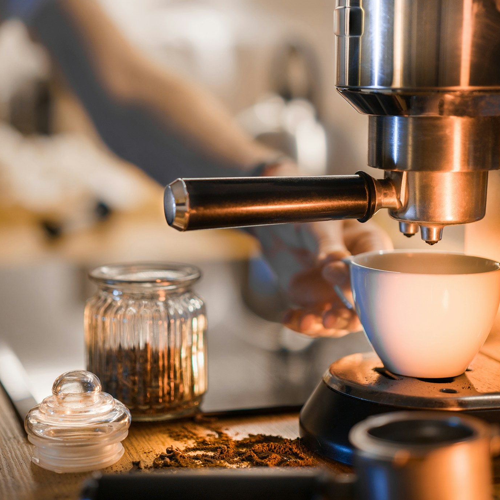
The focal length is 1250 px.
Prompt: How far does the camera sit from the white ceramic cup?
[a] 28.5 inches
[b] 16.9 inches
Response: a

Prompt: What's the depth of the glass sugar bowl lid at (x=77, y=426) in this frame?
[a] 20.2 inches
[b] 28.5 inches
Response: b

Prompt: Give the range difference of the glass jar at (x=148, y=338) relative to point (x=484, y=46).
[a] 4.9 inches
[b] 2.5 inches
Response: a

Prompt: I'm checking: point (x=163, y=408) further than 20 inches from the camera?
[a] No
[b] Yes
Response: b

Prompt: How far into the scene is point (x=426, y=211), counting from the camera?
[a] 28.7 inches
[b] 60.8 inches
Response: a

